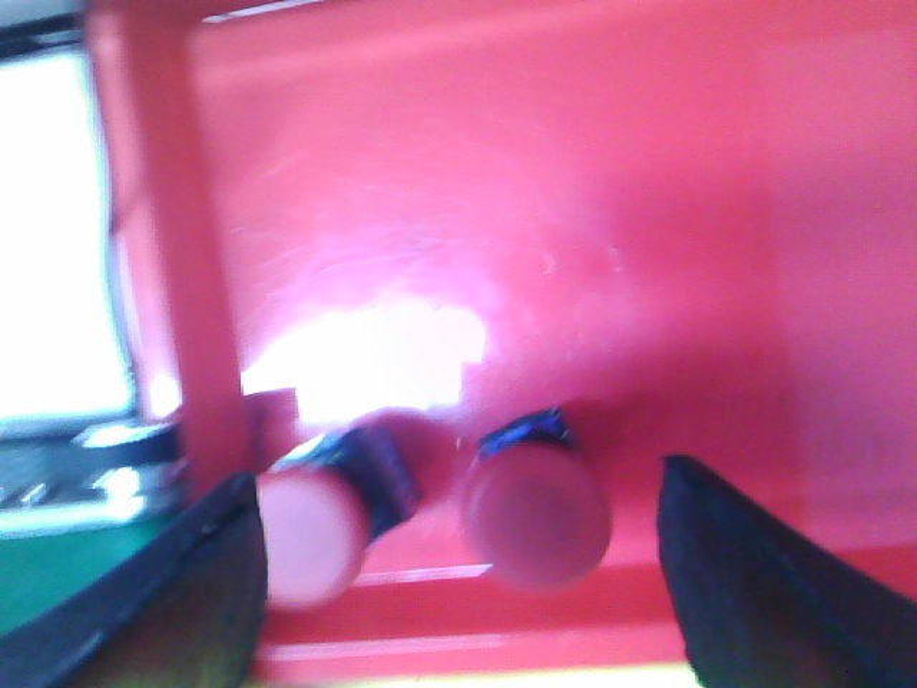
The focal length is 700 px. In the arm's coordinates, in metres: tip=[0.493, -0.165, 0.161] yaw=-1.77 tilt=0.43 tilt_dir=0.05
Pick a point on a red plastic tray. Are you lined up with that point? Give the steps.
Red plastic tray: at (632, 214)
Going straight down, the gripper lands at: (497, 467)
Gap right in the picture ≈ 0.045 m
Gap up in the picture ≈ 0.076 m
Picture right, in the arm's axes = (cos(yaw), sin(yaw)) = (cos(-1.77), sin(-1.77)) = (-0.198, -0.980)
Picture up, in the arm's axes = (-sin(yaw), cos(yaw)) = (0.980, -0.198)
Move = gap right × picture right + gap up × picture up = 0.045 × (-0.198, -0.980) + 0.076 × (0.980, -0.198) = (0.066, -0.059) m
Target = tip + move = (0.493, -0.165) + (0.066, -0.059) = (0.559, -0.224) m
Distance to move = √(0.066² + (-0.059)²) = 0.089 m
Lined up (within 0.02 m)? 0.089 ≥ 0.02, so no
